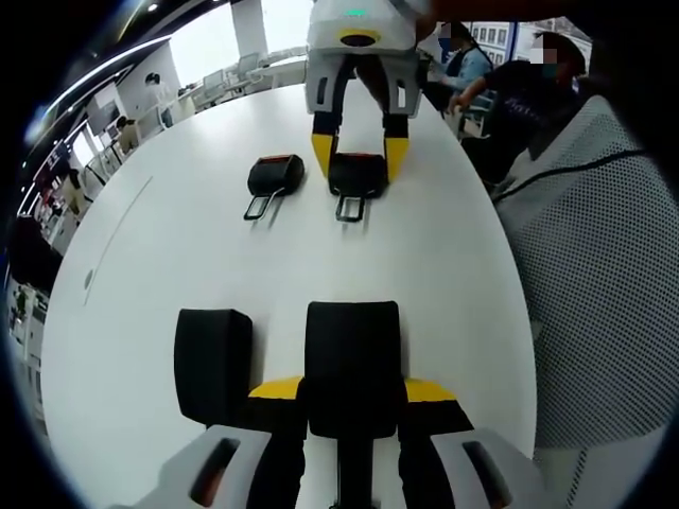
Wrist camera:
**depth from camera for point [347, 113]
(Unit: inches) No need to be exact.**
12 inches

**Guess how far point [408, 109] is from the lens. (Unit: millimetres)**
159 millimetres

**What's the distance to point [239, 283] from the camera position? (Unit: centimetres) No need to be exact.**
16 centimetres

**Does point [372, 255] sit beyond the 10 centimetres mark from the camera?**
yes

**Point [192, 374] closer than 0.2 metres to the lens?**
yes

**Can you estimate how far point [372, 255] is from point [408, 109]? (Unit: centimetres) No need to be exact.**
14 centimetres

